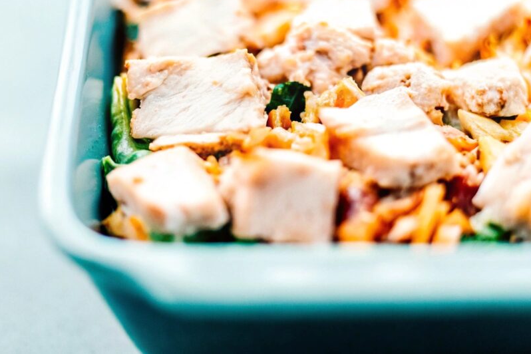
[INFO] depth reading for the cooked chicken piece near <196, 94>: 21.7 centimetres
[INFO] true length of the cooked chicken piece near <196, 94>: 3.0 centimetres
